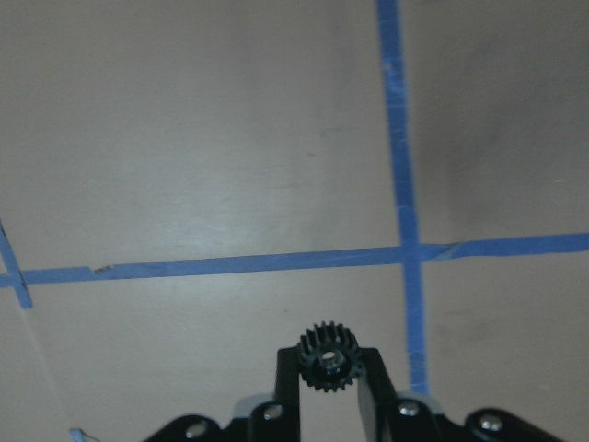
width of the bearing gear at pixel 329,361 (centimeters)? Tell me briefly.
About 2 centimeters.

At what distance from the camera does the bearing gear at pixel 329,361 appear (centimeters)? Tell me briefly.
Close to 14 centimeters.

